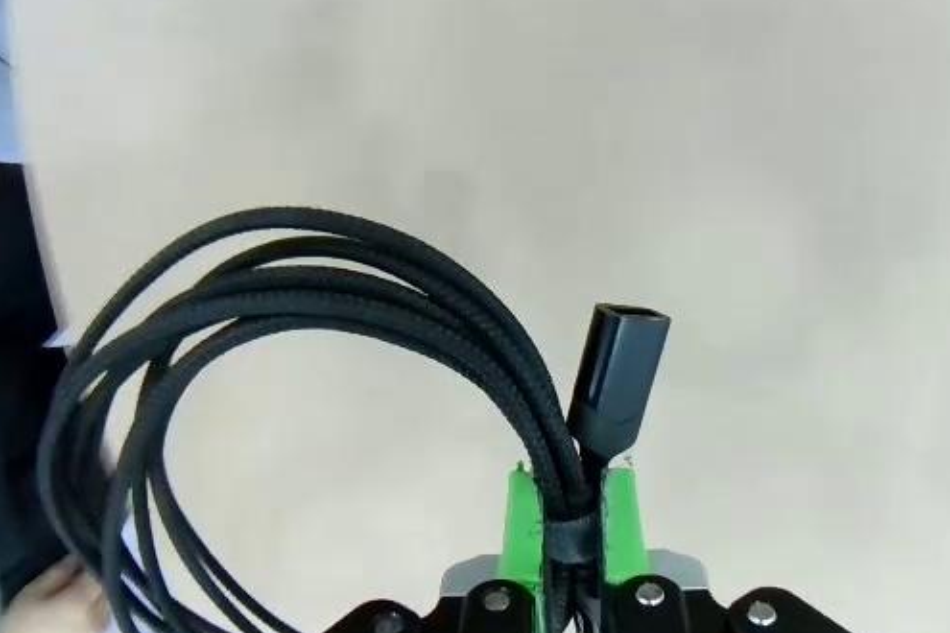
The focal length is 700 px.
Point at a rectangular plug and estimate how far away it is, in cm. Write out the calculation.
Location: (618, 375)
Edge pixels: (594, 462), (634, 308)
Apparent size = √((634 − 594)² + (462 − 308)²) = 159 px
Actual size ≈ 3.3 cm
Depth = focal length × actual size ÷ apparent size = 700 × 3.3 ÷ 159 = 14.5 cm
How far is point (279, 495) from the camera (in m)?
0.33
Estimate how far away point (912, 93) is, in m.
0.25
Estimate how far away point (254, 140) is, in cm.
26.7
